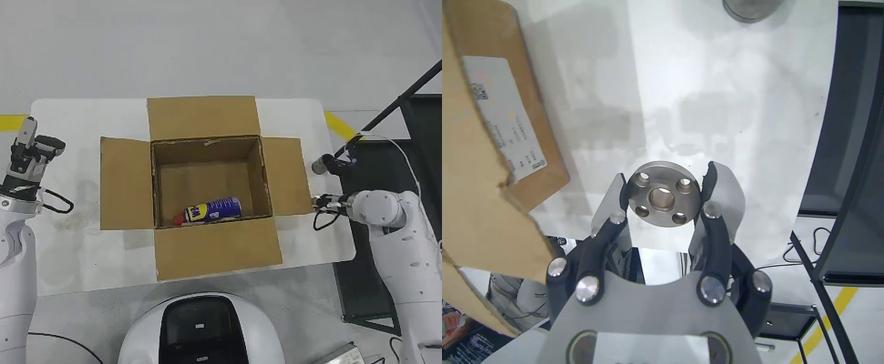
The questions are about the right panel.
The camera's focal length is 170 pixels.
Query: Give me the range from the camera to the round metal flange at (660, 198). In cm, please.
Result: 12.4 cm.
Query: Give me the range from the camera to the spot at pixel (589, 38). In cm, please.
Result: 16.8 cm.
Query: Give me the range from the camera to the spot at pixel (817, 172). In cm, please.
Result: 62.8 cm.
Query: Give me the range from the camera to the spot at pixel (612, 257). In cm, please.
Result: 8.1 cm.
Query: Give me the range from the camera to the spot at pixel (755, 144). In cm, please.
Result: 17.4 cm.
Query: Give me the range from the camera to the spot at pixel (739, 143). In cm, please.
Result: 17.8 cm.
